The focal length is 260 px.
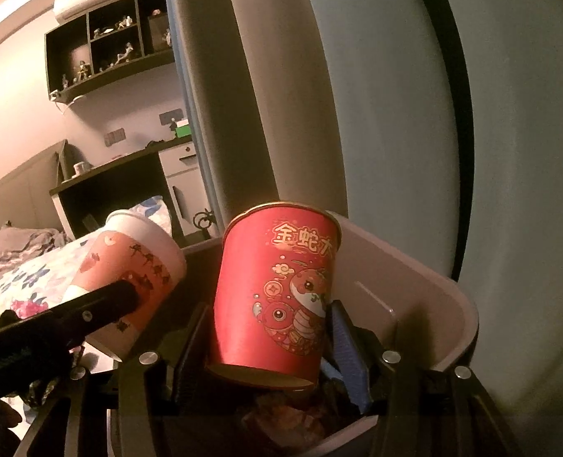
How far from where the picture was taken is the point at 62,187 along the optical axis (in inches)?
41.32

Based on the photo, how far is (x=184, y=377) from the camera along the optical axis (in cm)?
6.9

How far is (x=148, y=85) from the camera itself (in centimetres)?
150.0

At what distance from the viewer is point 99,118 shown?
1425mm

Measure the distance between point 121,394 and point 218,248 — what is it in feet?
0.743

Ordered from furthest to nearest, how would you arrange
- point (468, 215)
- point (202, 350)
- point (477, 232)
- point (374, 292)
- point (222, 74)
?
point (222, 74)
point (374, 292)
point (468, 215)
point (477, 232)
point (202, 350)

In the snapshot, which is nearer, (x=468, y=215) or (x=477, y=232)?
(x=477, y=232)

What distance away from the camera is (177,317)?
0.262 metres

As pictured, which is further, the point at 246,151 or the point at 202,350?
the point at 246,151

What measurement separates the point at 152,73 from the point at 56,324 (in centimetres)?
203.7

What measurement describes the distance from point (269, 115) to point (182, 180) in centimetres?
115.3

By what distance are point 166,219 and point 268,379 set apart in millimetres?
459

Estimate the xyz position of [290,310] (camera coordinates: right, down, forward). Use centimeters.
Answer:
(0.4, 3.4, 10.2)

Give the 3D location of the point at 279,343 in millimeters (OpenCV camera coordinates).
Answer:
(-1, 45, 94)

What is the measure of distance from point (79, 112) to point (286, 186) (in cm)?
197.8

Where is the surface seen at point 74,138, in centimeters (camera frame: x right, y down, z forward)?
(-153.0, -71.4, 138.2)

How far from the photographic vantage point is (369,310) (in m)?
0.244

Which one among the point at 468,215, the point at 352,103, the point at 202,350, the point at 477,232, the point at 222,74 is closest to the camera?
the point at 202,350

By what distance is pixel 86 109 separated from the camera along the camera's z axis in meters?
1.352

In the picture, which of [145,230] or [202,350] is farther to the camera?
[145,230]

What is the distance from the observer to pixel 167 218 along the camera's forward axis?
48.7cm

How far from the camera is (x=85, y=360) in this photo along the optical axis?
172mm

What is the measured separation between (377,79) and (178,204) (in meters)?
1.358
